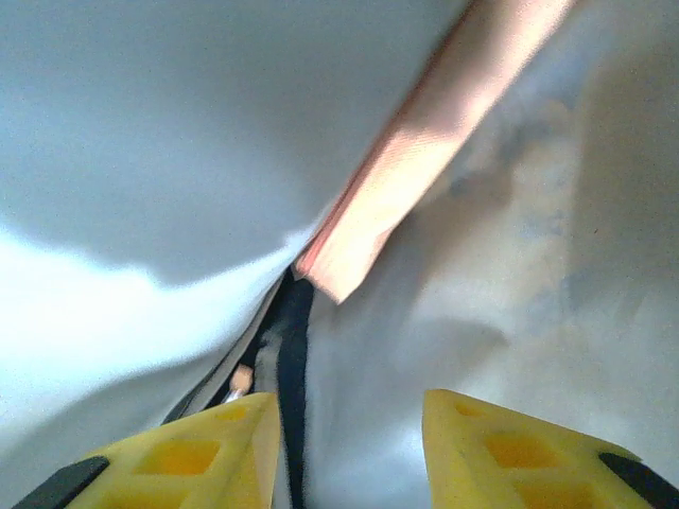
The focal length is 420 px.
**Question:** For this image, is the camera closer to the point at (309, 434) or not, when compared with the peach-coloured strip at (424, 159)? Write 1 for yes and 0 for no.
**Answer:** 0

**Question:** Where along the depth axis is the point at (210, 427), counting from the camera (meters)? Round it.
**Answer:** 0.07 meters from the camera.

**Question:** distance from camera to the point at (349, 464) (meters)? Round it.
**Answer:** That's 0.18 meters.

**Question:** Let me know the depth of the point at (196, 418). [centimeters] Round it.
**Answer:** Roughly 8 centimeters from the viewpoint.

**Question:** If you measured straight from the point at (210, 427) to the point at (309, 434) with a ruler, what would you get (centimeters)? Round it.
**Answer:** Looks like 15 centimeters.

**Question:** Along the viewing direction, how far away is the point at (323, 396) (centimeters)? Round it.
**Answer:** Depth: 21 centimeters.

